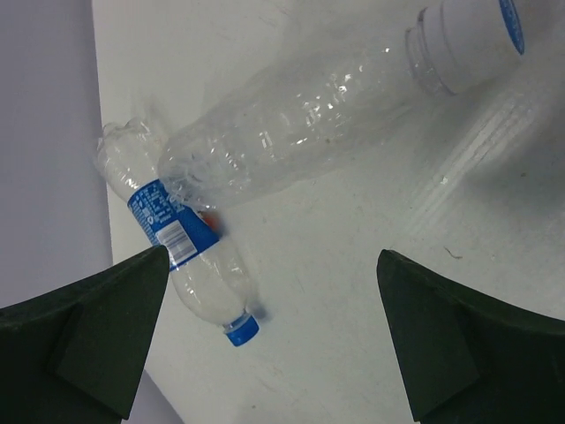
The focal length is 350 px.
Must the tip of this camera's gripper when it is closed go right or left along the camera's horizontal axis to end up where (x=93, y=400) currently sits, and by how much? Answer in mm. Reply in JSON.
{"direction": "left", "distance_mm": 46}

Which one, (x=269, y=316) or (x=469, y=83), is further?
(x=269, y=316)

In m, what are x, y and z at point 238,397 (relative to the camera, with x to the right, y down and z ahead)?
(-0.058, 0.257, 0.475)

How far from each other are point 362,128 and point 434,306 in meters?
0.094

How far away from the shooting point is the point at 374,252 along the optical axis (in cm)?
21.8

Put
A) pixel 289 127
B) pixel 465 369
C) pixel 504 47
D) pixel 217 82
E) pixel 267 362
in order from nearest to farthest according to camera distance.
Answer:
1. pixel 465 369
2. pixel 504 47
3. pixel 289 127
4. pixel 217 82
5. pixel 267 362

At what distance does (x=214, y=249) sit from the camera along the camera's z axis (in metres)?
0.319

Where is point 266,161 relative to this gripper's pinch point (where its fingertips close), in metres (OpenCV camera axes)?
(-0.005, -0.045, 0.038)

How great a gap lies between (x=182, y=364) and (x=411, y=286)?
57.3 centimetres

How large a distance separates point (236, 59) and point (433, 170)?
14.8cm

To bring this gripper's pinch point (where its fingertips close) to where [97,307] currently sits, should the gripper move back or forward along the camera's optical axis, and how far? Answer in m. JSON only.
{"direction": "back", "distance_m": 0.059}

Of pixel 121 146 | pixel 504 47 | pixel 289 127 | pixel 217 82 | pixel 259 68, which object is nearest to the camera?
pixel 504 47

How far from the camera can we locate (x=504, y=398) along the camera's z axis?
0.068m

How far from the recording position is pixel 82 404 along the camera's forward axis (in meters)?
0.084

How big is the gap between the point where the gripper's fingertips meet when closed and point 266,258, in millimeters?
154

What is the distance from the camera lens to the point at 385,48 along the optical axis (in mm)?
129

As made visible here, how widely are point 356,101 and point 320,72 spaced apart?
19mm

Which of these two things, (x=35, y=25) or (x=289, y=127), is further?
(x=35, y=25)

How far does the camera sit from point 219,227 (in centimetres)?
33.4

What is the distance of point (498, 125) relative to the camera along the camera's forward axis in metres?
0.147

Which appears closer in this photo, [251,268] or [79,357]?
[79,357]

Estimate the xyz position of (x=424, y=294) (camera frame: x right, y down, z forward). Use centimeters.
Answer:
(4.2, 2.5, 10.2)

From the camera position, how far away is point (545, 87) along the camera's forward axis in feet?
0.432

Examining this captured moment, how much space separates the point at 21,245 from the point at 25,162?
0.138m

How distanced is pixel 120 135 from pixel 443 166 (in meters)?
0.278

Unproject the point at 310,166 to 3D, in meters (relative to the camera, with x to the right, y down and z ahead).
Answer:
(0.017, -0.025, 0.194)

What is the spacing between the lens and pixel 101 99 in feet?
1.316
